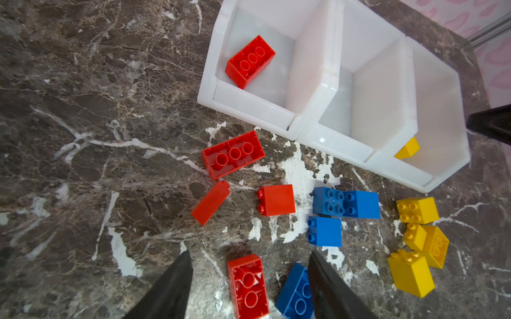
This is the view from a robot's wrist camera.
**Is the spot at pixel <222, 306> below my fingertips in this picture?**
Yes

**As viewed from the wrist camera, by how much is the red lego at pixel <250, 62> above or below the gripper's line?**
Up: 8.8 cm

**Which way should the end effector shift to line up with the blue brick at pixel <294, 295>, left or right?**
Right

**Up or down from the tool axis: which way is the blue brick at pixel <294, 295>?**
Down

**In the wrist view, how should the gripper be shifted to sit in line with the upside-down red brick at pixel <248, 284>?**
Right: 0.1 cm, down: 9.2 cm

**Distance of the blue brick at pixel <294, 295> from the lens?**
Roughly 19.3 cm

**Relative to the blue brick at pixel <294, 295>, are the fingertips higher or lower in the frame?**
Higher

